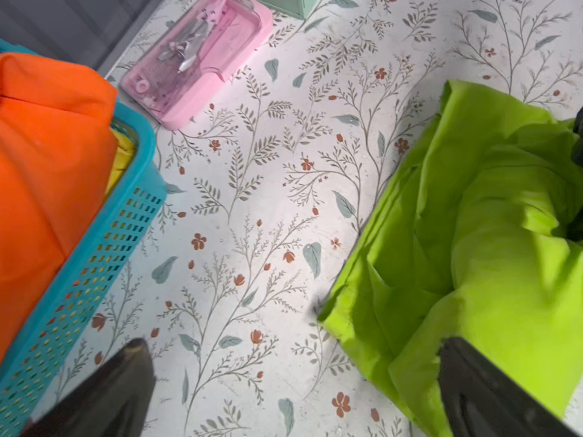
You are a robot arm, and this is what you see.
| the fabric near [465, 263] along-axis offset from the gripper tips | 4.1 in |
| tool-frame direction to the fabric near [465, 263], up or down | down |
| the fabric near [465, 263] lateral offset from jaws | 4.9 in to the right |
